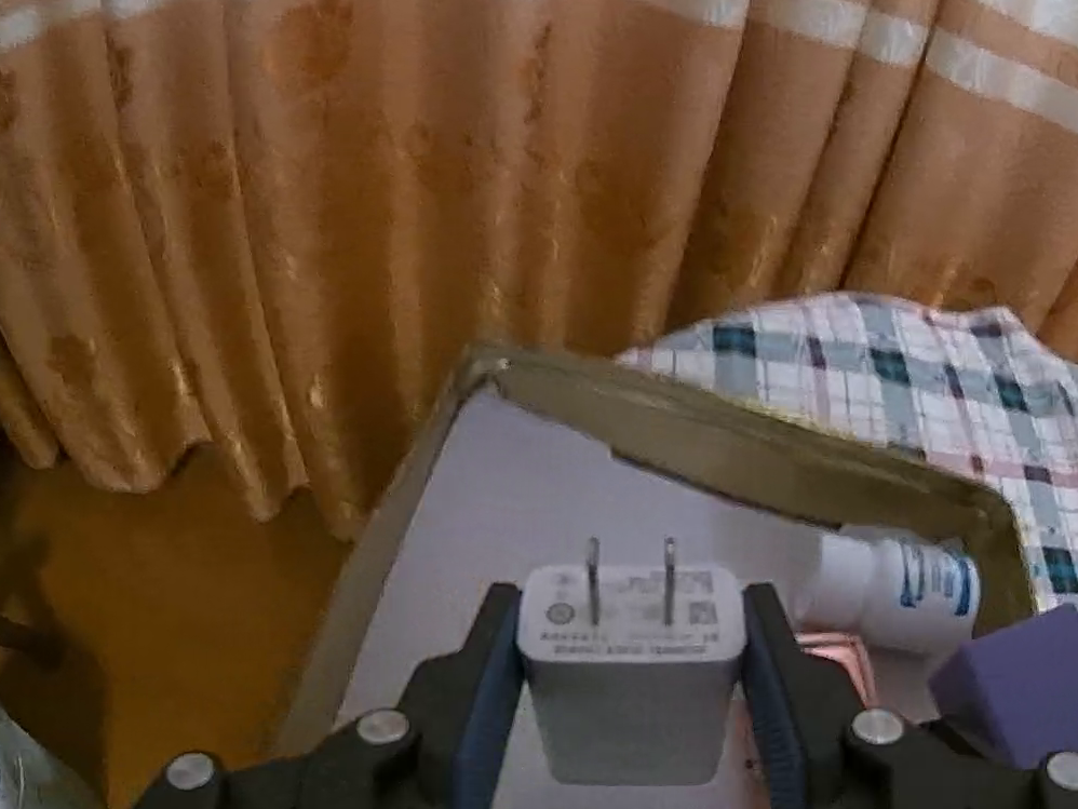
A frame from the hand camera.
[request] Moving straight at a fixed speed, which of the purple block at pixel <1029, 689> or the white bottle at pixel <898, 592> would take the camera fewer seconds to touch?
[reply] the purple block
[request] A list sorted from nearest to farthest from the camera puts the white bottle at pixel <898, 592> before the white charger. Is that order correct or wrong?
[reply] wrong
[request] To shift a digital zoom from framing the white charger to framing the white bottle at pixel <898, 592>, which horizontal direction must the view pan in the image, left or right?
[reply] right
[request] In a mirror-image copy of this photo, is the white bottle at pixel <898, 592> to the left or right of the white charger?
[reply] left
